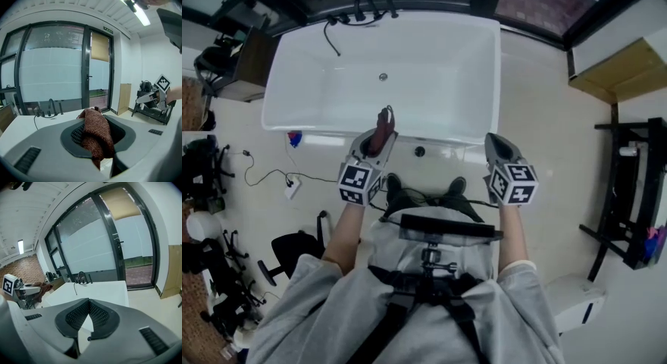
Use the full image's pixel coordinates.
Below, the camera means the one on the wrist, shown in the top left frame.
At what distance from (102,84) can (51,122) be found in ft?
4.53

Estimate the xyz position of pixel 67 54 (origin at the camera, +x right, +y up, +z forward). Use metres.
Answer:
(-0.518, 0.775, 1.003)

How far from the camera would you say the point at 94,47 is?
113.9 cm

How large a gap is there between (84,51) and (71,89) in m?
0.91

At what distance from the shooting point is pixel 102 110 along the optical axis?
1662mm

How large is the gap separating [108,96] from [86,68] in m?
1.04

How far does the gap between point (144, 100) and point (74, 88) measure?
1.21 m

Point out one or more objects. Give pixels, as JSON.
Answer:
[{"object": "cloth", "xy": [96, 137]}]

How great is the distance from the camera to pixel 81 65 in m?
1.15

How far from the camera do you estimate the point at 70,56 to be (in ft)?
3.38

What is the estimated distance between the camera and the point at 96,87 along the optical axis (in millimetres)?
1409

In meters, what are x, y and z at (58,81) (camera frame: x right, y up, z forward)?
(-0.682, 0.204, 1.056)

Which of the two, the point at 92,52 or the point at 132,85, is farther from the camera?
the point at 132,85

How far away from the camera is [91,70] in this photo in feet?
4.14

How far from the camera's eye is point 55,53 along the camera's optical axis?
89.9 cm

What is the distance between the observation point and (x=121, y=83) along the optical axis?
1.29 meters

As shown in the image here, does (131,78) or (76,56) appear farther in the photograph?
(131,78)
